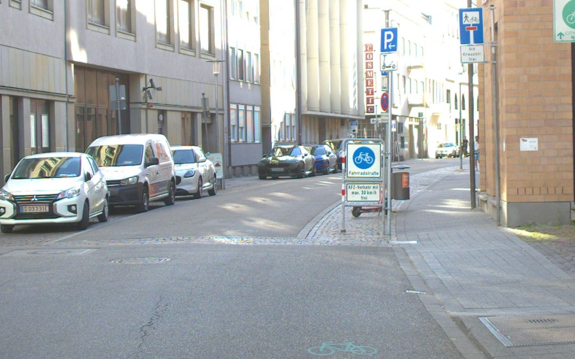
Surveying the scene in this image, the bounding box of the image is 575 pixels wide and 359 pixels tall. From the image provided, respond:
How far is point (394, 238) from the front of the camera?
2336 cm

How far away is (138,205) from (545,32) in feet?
39.1

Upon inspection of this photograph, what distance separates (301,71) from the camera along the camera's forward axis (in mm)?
72794

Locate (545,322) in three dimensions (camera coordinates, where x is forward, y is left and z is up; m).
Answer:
(11.42, -2.09, -1.15)

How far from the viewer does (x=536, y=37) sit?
77.5 ft

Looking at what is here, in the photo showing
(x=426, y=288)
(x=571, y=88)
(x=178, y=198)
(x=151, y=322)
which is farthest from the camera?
(x=178, y=198)

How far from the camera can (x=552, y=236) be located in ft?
72.0

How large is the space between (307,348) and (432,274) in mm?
6175

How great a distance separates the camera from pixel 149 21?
1820 inches

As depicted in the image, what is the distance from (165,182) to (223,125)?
24.7 metres

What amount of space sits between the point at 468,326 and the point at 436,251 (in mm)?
8142

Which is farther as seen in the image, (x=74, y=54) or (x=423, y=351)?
(x=74, y=54)

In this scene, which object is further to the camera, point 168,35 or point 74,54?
point 168,35

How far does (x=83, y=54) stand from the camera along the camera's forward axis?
39.2 m

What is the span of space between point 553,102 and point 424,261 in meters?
6.21

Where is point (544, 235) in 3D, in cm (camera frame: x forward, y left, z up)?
(2206, -403, -88)

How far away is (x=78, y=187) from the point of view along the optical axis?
26224 mm

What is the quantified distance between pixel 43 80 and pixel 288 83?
34.6 metres

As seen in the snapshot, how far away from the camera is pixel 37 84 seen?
114 ft

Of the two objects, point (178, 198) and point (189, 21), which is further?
point (189, 21)

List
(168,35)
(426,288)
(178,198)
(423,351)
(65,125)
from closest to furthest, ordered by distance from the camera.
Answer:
(423,351)
(426,288)
(178,198)
(65,125)
(168,35)

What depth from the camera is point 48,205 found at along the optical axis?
2574cm

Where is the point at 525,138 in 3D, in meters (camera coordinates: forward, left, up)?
(23.69, -4.00, 0.68)
